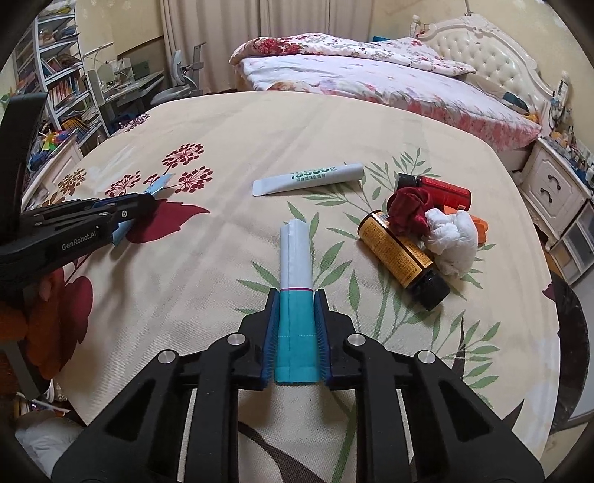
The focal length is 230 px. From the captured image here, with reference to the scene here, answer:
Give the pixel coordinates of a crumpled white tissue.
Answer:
[453,242]

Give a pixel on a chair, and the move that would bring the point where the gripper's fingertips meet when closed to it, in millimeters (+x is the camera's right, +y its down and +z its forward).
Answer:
[178, 86], offset (-1163, -1540, 1517)

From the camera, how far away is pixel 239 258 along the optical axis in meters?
0.15

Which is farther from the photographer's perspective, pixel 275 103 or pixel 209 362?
pixel 275 103

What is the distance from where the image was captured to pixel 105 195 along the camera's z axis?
205mm

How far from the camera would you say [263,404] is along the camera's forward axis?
0.09 meters

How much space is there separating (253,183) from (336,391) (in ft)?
0.57

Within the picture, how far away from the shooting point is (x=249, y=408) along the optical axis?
0.09 metres

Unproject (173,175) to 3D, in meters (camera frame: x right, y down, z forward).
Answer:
(-0.133, -0.069, 0.215)

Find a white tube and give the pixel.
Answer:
[308,179]

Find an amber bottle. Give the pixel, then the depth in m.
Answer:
(399, 256), 0.125 m

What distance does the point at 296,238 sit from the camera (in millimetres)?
146

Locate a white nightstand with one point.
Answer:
(557, 190)

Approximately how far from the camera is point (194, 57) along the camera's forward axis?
1491 millimetres

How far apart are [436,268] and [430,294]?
0.104ft

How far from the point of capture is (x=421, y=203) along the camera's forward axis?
0.13 m

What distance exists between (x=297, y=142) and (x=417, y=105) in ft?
1.71

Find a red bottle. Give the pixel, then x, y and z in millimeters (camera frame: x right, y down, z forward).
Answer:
(444, 191), at (122, -40, 161)

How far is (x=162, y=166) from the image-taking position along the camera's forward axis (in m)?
0.23

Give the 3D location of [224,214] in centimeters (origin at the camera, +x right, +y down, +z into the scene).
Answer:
(-5.8, -2.0, 17.5)

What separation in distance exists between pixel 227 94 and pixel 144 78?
232.7 cm

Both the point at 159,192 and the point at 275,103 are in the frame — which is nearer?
the point at 159,192

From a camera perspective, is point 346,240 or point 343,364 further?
point 346,240
